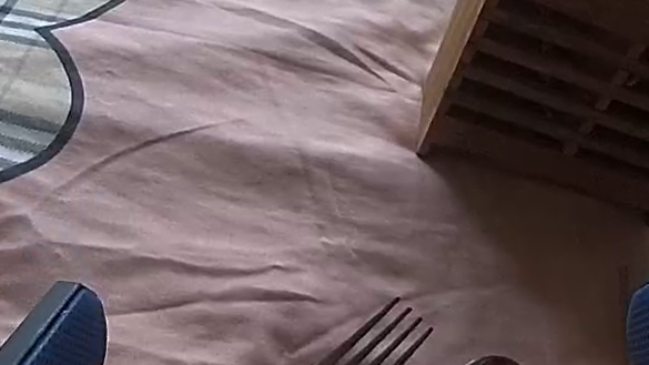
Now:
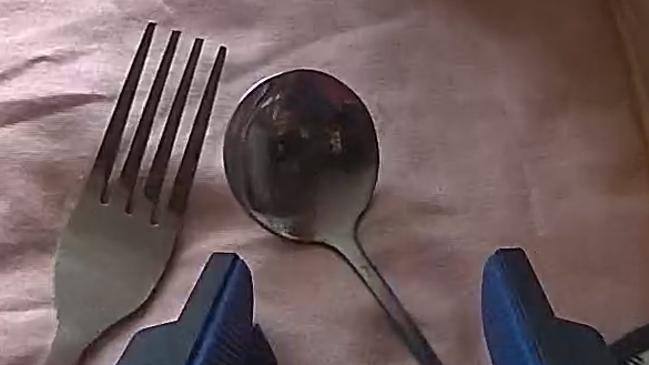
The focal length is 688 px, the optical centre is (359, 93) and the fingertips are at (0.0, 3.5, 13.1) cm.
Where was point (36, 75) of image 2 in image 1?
[273, 276]
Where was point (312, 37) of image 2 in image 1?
[435, 290]
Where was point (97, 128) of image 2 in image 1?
[313, 320]
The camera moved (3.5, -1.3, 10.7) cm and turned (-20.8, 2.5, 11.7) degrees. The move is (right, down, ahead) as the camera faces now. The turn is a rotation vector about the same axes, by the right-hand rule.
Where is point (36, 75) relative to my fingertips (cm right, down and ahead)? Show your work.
Match in image 1: (273, 276)
Lens distortion: too large to triangulate
Depth by eye ≈ 14.1 cm
Right of the camera ≈ -7.2 cm
Down from the camera ≈ -0.4 cm
From the fingertips = (right, down, depth) − fingertips = (-7.2, -0.4, 14.1) − (0.0, 3.5, 13.1) = (-7.2, -3.9, 1.0) cm
Is that point where the fingertips would close? no
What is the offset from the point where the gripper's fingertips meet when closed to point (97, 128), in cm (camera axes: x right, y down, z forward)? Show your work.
Match in image 1: (313, 320)
Lens distortion: noticeable, but triangulation still works here
With the camera's turn undone = (313, 320) rotated by (20.8, -2.5, -11.7) degrees = (306, 72)
Parallax in x = 306 − 97 = 209 px
Pixels from centre = 306 − 359 = -53 px
Depth = (focal length × move right − pixels from centre × move ahead) ÷ parallax = (688 × 3.5 − (-53) × 10.7) ÷ 209 = (2408 − (-567.1)) ÷ 209 = 2975.1 ÷ 209 = 14.2 cm
Right of the camera ≈ -5.8 cm
Down from the camera ≈ 0.8 cm
From the fingertips = (right, down, depth) − fingertips = (-5.8, 0.8, 14.2) − (0.0, 3.5, 13.1) = (-5.8, -2.7, 1.1) cm
Is that point where the fingertips would close? no
